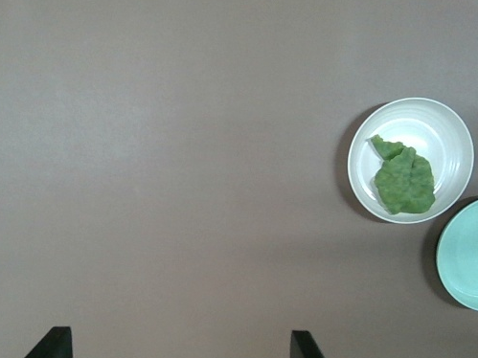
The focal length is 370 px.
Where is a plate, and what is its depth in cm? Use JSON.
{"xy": [416, 122], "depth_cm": 58.6}
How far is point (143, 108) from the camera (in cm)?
59.5
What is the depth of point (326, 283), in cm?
63.3
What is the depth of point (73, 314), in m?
0.64
